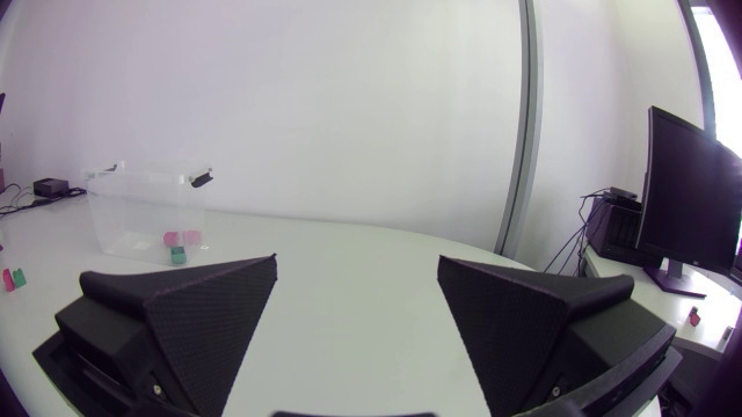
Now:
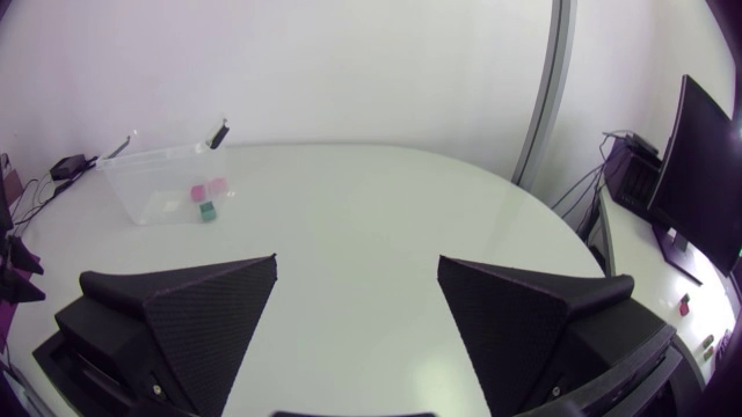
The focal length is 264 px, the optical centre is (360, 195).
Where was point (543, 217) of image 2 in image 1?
hidden
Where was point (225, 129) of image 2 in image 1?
[208, 177]
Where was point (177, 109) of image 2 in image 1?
[165, 162]
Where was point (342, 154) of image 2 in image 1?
[321, 227]
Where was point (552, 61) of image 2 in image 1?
[525, 124]
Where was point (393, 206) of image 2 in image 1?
[373, 272]
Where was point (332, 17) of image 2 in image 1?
[320, 92]
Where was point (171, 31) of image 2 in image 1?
[173, 82]
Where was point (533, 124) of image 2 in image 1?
[512, 189]
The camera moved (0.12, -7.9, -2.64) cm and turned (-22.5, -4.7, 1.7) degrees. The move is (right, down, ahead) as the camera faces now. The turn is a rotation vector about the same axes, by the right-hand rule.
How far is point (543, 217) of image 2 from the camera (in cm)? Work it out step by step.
Same point in image 1: hidden, so can't triangulate
Depth ≈ 54.9 cm
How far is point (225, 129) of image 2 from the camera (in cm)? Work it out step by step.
Same point in image 1: (208, 177)
Lens distortion: too large to triangulate
Depth ≈ 47.4 cm
